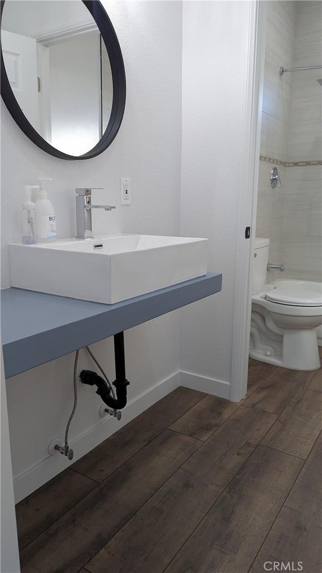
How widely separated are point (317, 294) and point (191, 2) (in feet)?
5.83

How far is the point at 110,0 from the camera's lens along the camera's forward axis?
5.40ft

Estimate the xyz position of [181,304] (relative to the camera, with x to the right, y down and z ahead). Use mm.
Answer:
(64, 56, 1377)

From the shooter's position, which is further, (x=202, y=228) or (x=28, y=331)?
(x=202, y=228)

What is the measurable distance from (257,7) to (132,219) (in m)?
1.06

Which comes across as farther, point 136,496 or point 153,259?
point 136,496

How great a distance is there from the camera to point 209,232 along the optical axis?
2191 millimetres

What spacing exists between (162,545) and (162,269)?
2.73ft

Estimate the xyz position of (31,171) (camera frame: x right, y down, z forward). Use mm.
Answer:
(-415, -370, 1404)

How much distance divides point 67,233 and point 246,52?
116 cm

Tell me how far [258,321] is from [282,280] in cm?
49

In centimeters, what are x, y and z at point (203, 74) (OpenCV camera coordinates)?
(20, -101, 207)

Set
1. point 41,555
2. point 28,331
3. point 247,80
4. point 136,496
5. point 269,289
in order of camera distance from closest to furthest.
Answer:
point 28,331, point 41,555, point 136,496, point 247,80, point 269,289

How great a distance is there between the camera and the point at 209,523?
1.40 metres

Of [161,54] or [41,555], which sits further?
[161,54]

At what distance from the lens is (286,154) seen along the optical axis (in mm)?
3371

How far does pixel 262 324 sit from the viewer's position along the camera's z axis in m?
2.88

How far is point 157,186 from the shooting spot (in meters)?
2.06

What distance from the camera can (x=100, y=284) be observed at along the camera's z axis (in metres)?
1.14

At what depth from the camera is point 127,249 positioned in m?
1.72

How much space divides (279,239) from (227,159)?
156 centimetres

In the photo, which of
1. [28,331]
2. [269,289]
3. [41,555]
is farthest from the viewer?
[269,289]

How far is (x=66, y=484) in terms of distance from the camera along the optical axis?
158 centimetres
